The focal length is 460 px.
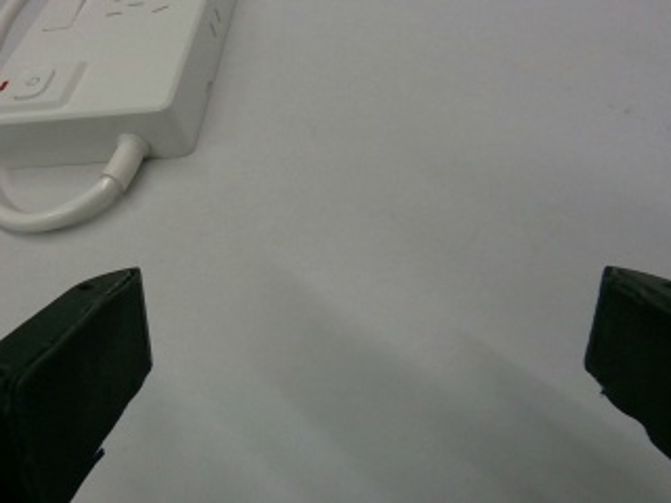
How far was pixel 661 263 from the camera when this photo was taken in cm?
13.8

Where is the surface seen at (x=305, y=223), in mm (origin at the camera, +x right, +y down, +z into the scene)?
(-11, -10, 160)

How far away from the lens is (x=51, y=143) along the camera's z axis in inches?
7.11

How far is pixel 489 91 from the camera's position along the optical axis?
0.614 ft

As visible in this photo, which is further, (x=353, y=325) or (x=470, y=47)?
(x=470, y=47)

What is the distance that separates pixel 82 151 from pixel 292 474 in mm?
151

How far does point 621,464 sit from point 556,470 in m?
0.015

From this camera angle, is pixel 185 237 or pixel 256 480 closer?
pixel 256 480

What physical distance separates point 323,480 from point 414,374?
0.037 metres

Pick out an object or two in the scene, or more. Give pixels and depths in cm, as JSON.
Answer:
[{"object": "red-marked switch", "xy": [28, 82], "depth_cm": 18.0}]

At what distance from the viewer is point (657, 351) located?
0.074 meters

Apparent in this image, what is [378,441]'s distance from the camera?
0.119m

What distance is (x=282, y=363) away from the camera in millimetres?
133

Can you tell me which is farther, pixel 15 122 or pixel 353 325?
pixel 15 122

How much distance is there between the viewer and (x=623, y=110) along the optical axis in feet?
0.571

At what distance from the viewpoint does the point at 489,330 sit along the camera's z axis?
0.132 m

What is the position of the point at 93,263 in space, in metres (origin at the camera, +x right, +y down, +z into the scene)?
(-0.087, 0.004, 0.161)

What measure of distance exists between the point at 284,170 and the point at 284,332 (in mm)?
67
